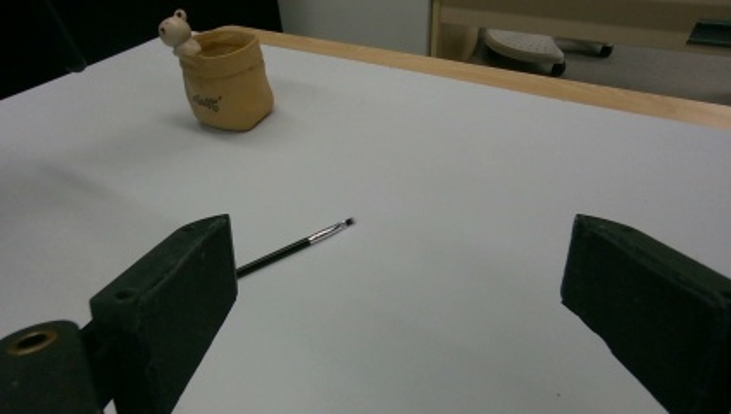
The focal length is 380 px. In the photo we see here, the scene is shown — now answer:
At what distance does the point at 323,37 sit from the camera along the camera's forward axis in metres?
1.570

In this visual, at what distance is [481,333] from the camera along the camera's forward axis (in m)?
0.205

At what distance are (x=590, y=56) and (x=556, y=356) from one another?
2120 mm

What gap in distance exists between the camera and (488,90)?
40.7 centimetres

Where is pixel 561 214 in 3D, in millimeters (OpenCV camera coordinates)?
(140, 6, 266)

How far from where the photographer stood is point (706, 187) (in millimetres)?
278

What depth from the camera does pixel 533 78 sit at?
1.527ft

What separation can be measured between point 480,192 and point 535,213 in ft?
0.139

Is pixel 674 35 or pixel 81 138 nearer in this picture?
pixel 81 138

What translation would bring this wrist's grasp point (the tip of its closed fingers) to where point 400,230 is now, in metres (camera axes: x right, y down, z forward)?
(0.017, 0.010, 0.153)

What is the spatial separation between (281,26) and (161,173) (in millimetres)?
1452

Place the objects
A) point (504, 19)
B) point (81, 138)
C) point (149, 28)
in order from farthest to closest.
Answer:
point (504, 19) → point (149, 28) → point (81, 138)

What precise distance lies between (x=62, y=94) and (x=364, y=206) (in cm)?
44.6

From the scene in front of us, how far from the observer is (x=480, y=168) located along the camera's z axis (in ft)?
1.020

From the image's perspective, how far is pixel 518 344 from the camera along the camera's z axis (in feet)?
0.654

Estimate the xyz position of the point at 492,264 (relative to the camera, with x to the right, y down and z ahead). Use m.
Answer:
(0.081, 0.037, 0.239)

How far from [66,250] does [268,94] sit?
0.218 meters

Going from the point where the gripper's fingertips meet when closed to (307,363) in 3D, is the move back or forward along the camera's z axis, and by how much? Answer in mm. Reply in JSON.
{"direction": "forward", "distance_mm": 87}

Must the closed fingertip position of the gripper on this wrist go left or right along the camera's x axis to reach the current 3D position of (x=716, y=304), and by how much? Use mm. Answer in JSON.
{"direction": "right", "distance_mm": 46}

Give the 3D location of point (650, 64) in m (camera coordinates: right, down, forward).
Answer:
(1.352, -0.672, 1.755)

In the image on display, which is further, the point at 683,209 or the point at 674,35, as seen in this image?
the point at 674,35

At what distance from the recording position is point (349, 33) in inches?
60.12

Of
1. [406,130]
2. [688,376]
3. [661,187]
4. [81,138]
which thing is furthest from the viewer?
[81,138]

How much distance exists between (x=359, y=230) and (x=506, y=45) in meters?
1.804

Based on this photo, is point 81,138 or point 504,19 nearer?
point 81,138

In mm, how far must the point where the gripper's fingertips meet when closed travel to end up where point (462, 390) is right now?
118

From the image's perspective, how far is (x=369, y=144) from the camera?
0.346 m
